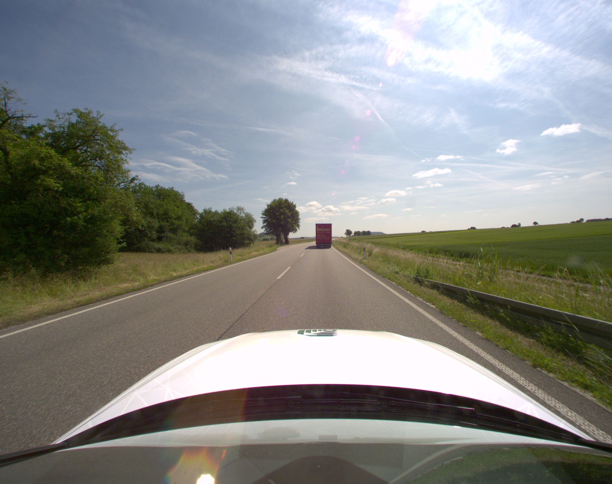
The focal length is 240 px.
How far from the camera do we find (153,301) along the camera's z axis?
6.54m

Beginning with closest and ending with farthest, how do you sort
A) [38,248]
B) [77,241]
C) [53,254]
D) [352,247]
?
[53,254]
[38,248]
[77,241]
[352,247]

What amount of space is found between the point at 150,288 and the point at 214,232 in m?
55.4

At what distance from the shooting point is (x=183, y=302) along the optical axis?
242 inches

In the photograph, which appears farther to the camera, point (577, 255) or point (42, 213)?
point (577, 255)

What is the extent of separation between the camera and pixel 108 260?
12.8 m

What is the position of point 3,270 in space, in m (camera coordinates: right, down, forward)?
(-12.29, 1.14, 10.28)

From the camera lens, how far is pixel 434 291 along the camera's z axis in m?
6.35

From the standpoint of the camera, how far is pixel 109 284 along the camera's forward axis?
10.8m

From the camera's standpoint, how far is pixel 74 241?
44.4ft

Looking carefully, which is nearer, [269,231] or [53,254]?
[53,254]

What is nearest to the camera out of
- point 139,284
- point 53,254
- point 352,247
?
point 139,284

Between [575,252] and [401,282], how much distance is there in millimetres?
19095

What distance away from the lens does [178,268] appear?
14.1 metres

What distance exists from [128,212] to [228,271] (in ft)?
19.9

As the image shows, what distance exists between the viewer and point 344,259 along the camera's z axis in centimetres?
1772

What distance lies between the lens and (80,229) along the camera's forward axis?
11.9m

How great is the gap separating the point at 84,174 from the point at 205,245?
5273cm

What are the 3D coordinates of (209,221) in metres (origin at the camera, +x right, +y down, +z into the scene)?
(-25.61, -5.30, 64.86)

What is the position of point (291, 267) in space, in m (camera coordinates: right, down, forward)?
(-0.77, 1.38, 13.12)

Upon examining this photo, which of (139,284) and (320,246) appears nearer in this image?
(139,284)

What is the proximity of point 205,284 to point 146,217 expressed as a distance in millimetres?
54291

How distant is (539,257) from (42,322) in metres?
24.1
